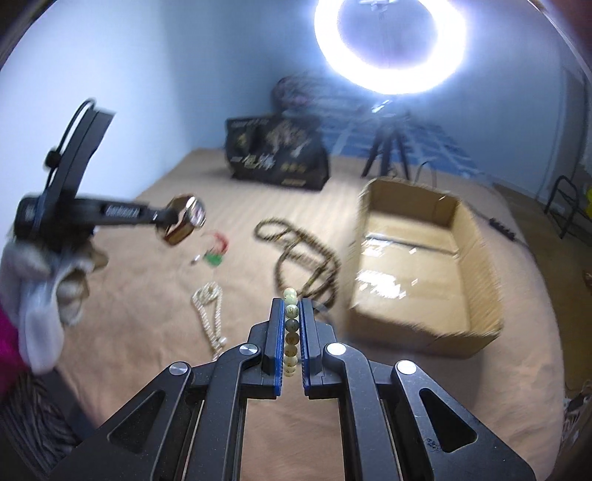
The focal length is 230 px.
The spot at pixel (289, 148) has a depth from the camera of 432 mm.
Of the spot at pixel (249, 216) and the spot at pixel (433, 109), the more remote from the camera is the spot at pixel (433, 109).
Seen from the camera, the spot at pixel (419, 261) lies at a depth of 287 mm.
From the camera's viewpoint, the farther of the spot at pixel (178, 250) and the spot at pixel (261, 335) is the spot at pixel (178, 250).
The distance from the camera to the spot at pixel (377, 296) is 253 mm.
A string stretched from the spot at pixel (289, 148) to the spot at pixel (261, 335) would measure 417 mm.
